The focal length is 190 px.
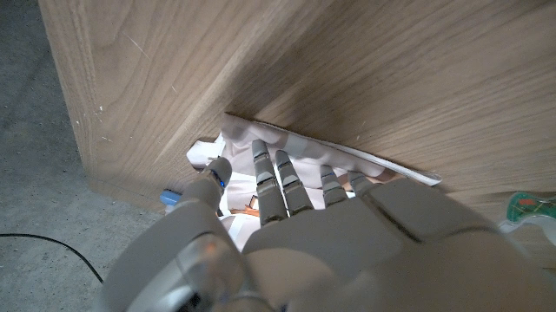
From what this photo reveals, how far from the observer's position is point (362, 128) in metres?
0.162

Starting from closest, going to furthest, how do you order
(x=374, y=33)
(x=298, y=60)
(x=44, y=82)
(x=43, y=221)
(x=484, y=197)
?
(x=374, y=33)
(x=298, y=60)
(x=484, y=197)
(x=43, y=221)
(x=44, y=82)

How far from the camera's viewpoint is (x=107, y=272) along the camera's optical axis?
0.655 meters

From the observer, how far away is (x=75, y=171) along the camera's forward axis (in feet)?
2.182

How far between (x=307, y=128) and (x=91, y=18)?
0.171m

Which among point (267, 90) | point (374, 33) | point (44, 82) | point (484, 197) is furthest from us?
point (44, 82)

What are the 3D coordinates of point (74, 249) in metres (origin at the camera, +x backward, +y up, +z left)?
(-0.618, -0.259, 0.638)

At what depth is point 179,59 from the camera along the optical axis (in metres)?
0.142

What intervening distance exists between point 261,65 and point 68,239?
0.859 meters

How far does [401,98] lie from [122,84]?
0.231m

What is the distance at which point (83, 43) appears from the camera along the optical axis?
14.8 cm

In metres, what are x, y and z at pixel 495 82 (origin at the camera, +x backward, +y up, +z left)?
(-0.111, 0.042, -0.127)

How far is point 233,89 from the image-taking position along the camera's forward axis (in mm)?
155

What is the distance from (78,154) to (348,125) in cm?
91.3

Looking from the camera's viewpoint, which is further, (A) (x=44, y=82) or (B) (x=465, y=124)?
(A) (x=44, y=82)

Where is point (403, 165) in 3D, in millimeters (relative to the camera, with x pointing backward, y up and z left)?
(-191, -3, -128)

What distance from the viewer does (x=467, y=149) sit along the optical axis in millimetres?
157

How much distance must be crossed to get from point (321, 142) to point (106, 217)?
0.841 meters

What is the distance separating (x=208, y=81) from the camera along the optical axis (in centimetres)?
15.3

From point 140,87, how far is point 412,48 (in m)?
0.208

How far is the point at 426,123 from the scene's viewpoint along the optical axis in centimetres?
14.4

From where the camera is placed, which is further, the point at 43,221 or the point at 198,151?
the point at 43,221

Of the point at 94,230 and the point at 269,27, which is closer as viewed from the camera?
the point at 269,27
